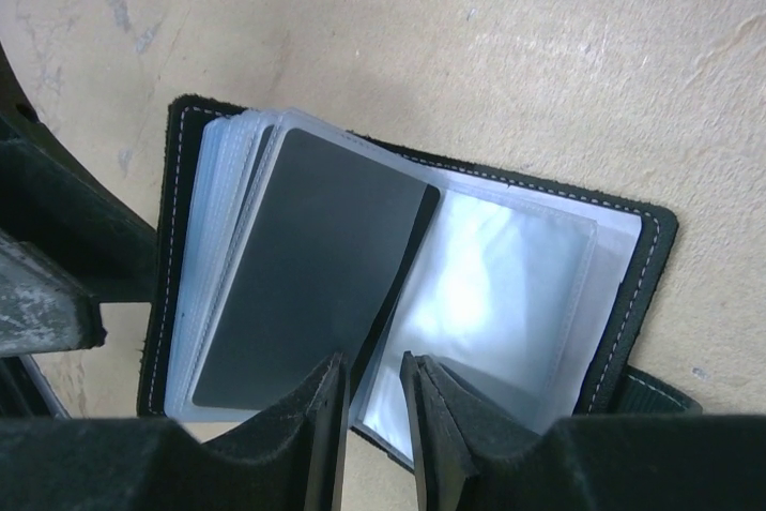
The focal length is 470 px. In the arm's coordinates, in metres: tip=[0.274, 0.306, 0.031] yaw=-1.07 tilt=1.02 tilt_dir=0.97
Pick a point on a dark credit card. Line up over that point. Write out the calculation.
Dark credit card: at (318, 279)
Spot straight below the gripper: (402, 372)
Gap right in the picture ≈ -0.007 m
Gap up in the picture ≈ 0.030 m
Picture right, in the arm's axes = (cos(yaw), sin(yaw)) = (cos(-1.07), sin(-1.07)) = (0.480, -0.877)
Picture up, in the arm's axes = (-sin(yaw), cos(yaw)) = (0.877, 0.480)
Move = gap right × picture right + gap up × picture up = -0.007 × (0.480, -0.877) + 0.030 × (0.877, 0.480) = (0.023, 0.021) m
Target = tip + move = (0.274, 0.306) + (0.023, 0.021) = (0.297, 0.327) m
Distance to move = √(0.023² + 0.021²) = 0.031 m
Lined up before the move (within 0.02 m)? 0.031 ≥ 0.02, so no
